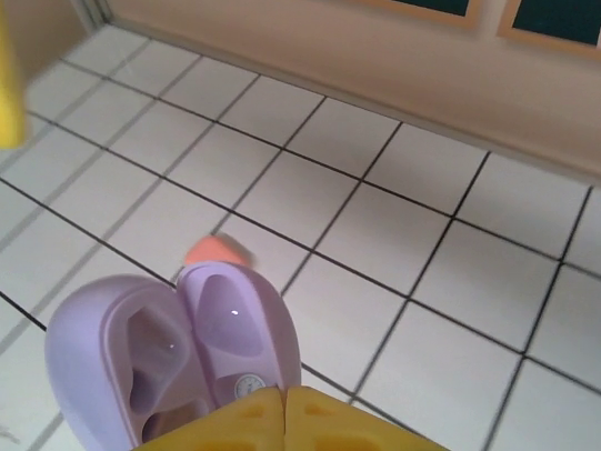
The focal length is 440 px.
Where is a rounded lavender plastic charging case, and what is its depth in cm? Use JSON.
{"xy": [146, 357], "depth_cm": 8.6}
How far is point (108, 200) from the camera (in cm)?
49.3
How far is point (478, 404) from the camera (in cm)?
33.6
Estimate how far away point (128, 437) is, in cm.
8.0
